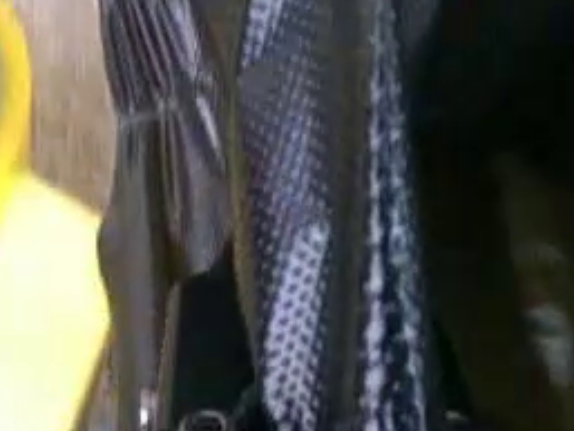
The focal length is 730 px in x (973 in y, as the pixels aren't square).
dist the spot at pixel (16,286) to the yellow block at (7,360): 1.1 inches
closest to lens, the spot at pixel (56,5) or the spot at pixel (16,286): the spot at pixel (16,286)
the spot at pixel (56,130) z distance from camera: 15.2 inches
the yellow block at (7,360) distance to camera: 11.9 inches
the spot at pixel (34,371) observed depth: 12.0 inches
